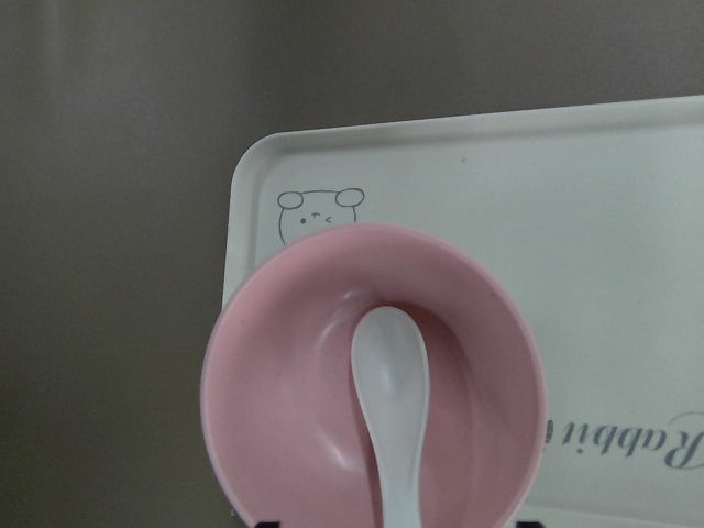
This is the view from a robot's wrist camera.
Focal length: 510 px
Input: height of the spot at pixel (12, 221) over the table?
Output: ~0.0 inches
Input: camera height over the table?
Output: ~11.7 inches
